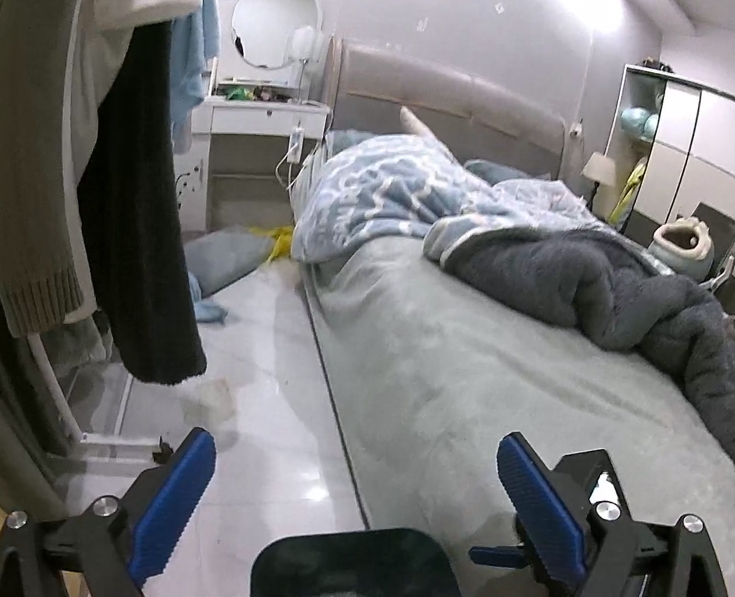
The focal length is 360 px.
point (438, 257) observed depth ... 61.0 cm
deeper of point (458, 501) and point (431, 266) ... point (431, 266)
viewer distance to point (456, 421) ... 36.9 cm
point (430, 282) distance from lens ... 57.5 cm
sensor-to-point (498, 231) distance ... 55.0 cm
